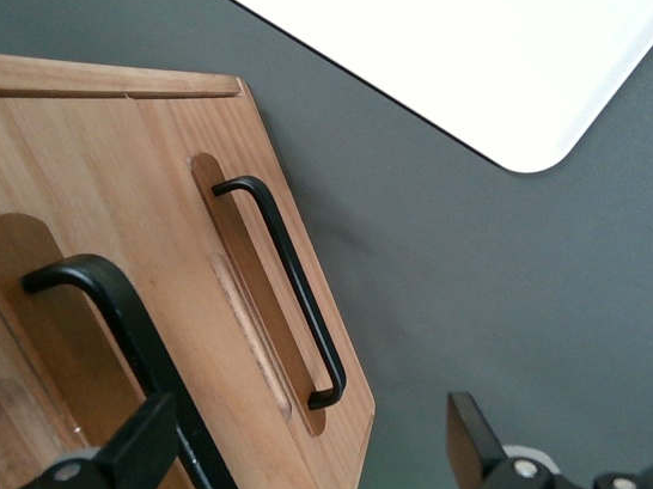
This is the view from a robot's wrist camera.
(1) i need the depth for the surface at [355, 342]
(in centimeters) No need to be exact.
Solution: It's about 45 centimeters away.
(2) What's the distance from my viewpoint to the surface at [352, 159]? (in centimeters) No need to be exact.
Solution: Looks like 40 centimeters.
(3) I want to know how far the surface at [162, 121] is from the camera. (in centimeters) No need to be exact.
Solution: Maybe 27 centimeters.
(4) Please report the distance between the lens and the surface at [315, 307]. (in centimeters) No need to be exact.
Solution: Roughly 31 centimeters from the viewpoint.
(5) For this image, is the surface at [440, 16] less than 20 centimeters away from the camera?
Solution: No.
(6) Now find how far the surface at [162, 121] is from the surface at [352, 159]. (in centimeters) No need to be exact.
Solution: ~18 centimeters
